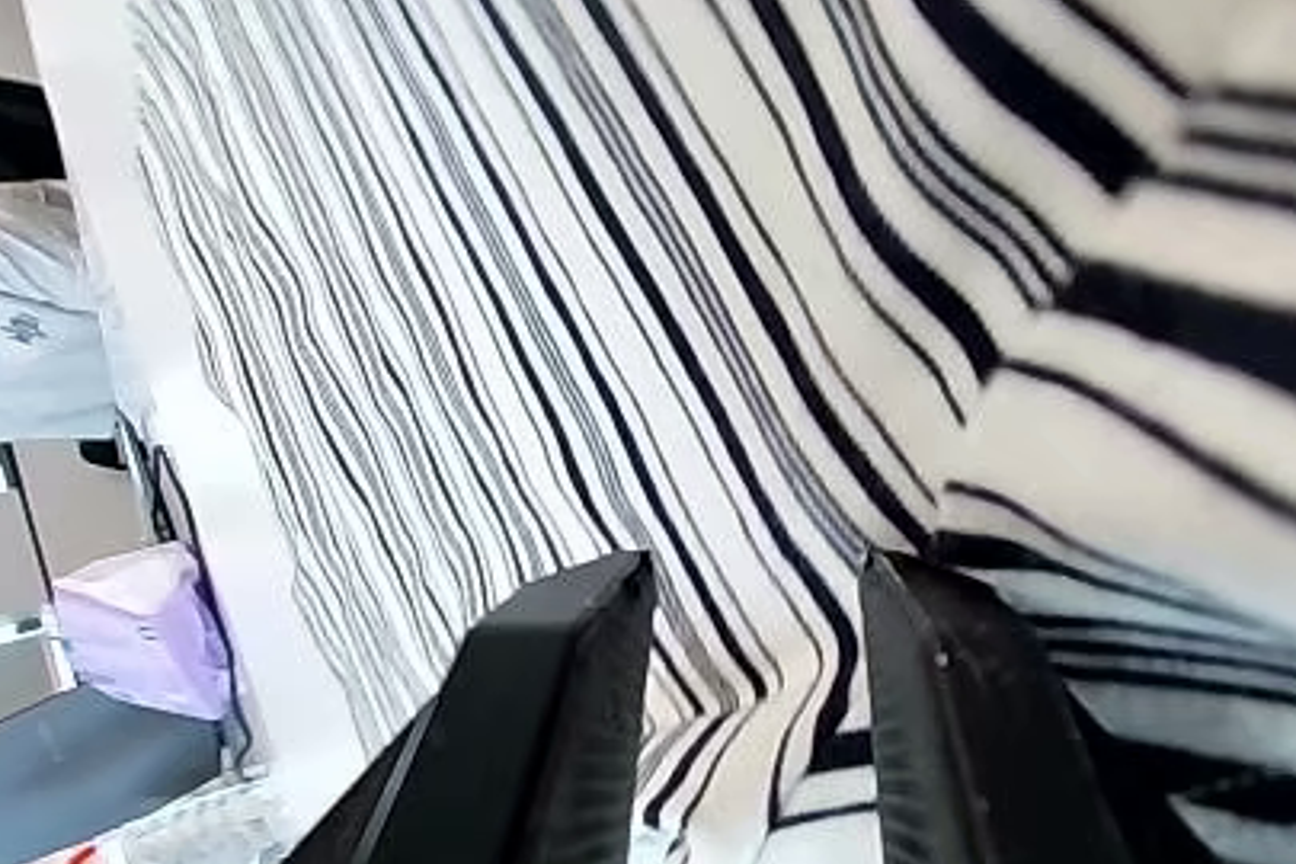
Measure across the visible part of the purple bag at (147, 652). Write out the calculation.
True span ≈ 11.0 cm
Endpoints: (116, 558), (167, 710)
Apparent span = √((167 − 116)² + (710 − 558)²) = 160 px
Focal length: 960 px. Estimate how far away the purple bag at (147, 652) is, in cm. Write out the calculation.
Distance = focal length × true span ÷ apparent span = 960 × 11.0 ÷ 160 = 66.0 cm
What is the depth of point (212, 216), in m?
0.292
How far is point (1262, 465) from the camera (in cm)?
6.7
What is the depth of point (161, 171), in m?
0.338
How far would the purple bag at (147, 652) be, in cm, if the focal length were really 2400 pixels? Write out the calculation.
Distance = focal length × true span ÷ apparent span = 2400 × 11.0 ÷ 160 = 165.0 cm
